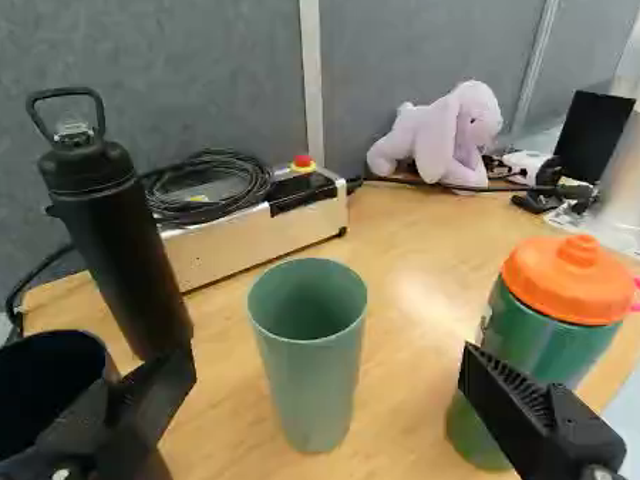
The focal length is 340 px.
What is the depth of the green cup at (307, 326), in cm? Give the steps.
Physical size ≈ 17.3 cm
Edges: (307, 258), (307, 452)
Apparent size = 452 - 258 = 194 px
Depth = focal length · physical size / apparent size = 340 · 17.3 / 194 = 30.3 cm
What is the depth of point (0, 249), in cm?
49.4
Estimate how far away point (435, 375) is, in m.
0.375
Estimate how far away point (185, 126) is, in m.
0.569
